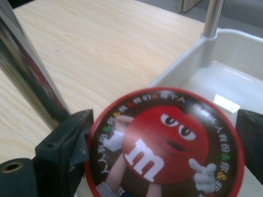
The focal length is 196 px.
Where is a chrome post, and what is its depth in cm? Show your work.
Position in the image: (13, 58)
Opposite edges: (1, 67), (31, 43)
Size in pixels = sqrt((31 - 1)^2 + (67 - 43)^2) = 38 px
True size ≈ 1.2 cm
Depth = focal length * true size / size in pixels = 196 * 1.2 / 38 = 6.2 cm
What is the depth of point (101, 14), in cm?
37.1
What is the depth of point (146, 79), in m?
0.265
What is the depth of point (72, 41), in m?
0.322
